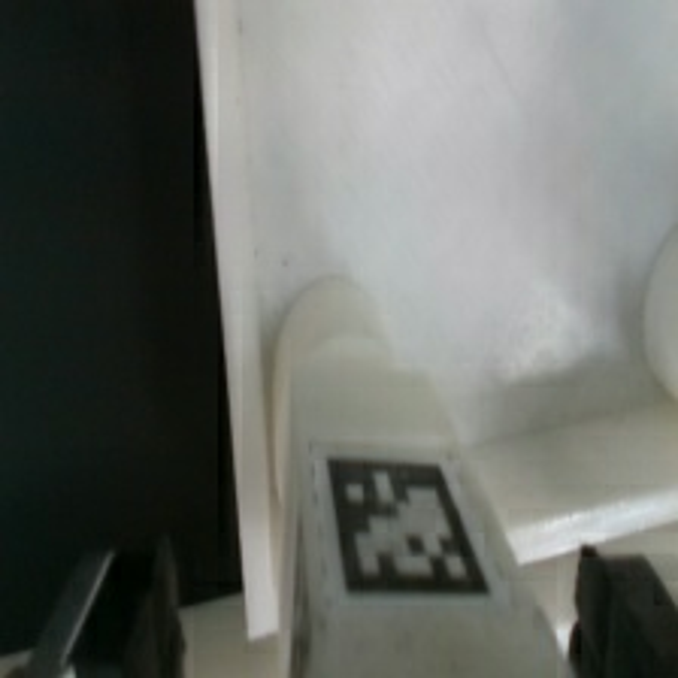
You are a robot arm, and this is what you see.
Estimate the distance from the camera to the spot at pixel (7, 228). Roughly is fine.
12 centimetres
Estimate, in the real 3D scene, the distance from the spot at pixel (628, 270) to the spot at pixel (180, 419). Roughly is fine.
14 centimetres
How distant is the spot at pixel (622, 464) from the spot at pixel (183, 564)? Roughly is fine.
13 centimetres
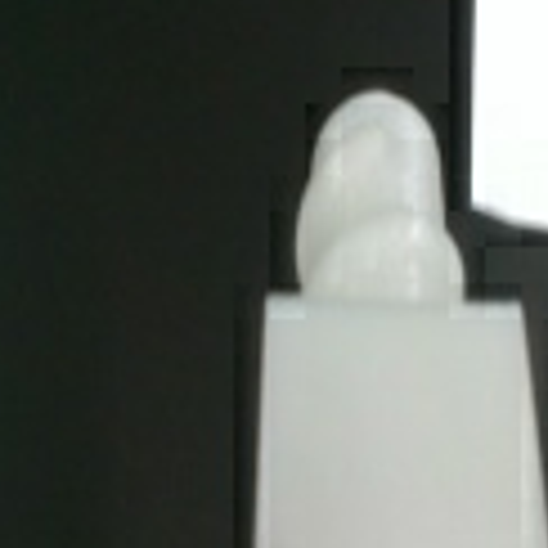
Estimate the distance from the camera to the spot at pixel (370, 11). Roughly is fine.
21 centimetres
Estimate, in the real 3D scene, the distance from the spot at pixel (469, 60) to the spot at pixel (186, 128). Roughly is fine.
8 centimetres
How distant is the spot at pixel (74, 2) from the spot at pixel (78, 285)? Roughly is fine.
5 centimetres
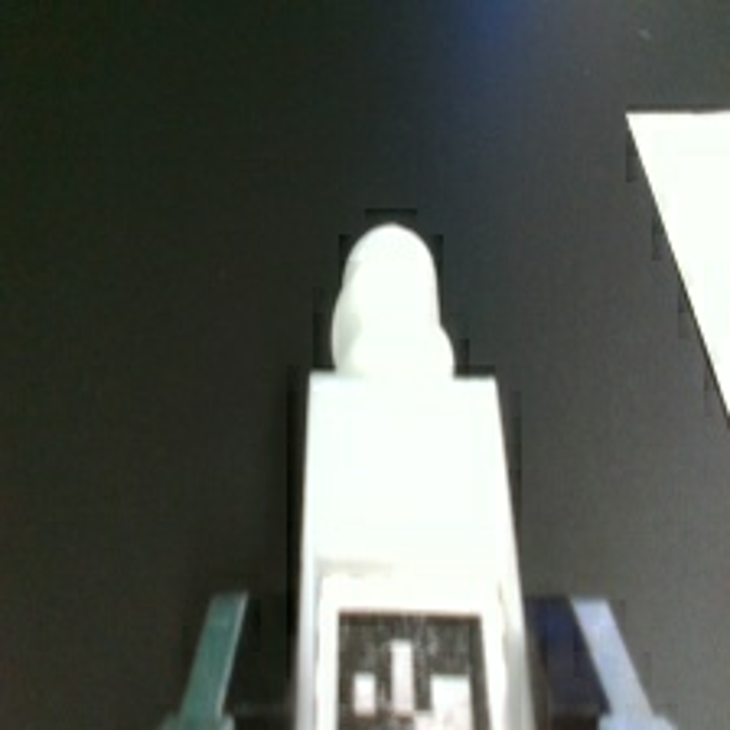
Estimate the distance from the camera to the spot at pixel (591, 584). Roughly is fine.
11 centimetres
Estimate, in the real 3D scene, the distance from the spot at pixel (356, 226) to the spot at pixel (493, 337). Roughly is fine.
4 centimetres
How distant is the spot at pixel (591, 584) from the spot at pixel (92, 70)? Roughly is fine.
15 centimetres
